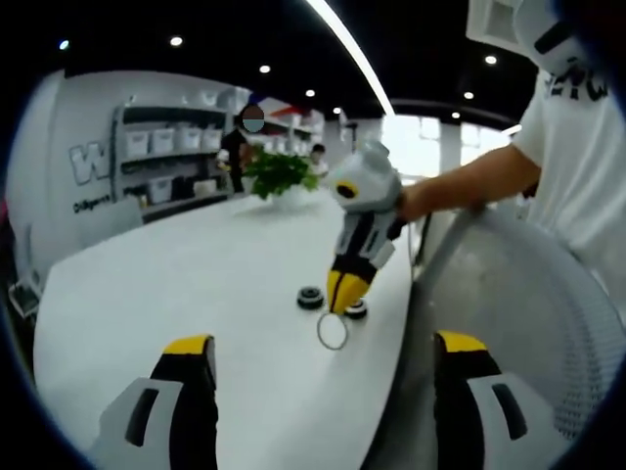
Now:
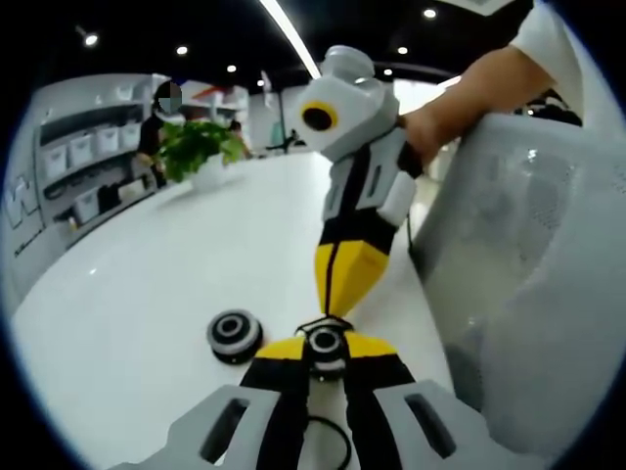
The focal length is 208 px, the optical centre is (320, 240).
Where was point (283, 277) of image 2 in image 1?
hidden
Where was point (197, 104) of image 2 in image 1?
[275, 122]
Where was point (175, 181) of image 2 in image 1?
[258, 196]
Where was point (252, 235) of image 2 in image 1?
[322, 254]
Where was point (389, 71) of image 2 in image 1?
[457, 115]
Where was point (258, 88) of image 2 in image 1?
[334, 115]
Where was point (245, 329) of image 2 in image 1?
[317, 294]
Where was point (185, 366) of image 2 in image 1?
[279, 307]
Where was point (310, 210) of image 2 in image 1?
hidden
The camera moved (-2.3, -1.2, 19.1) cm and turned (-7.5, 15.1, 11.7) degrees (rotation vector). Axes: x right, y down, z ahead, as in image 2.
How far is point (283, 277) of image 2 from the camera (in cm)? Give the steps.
In image 1: hidden, so can't triangulate
Depth ≈ 21.6 cm
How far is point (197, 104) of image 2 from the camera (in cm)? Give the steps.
In image 1: (275, 122)
Lens distortion: too large to triangulate
Depth ≈ 218.1 cm
